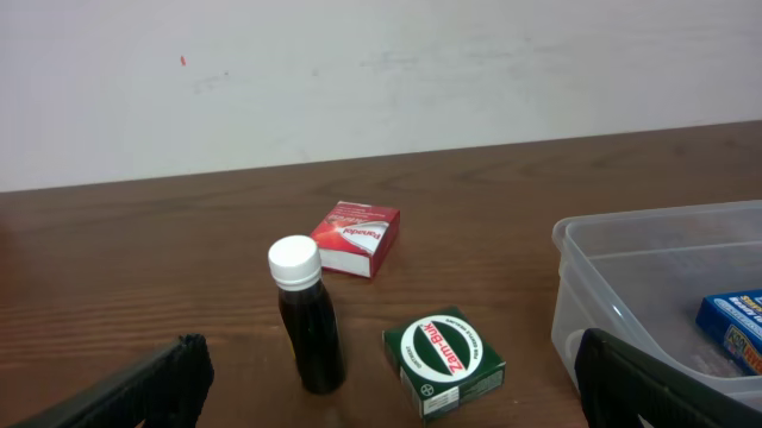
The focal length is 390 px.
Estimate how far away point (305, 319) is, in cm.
23.3
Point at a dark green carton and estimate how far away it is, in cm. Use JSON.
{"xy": [448, 364], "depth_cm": 25.2}
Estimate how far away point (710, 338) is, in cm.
28.2
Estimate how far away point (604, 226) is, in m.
0.25
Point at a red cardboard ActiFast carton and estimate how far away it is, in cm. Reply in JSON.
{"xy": [353, 235], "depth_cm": 37.2}
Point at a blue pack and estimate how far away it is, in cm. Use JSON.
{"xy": [729, 319], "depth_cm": 26.1}
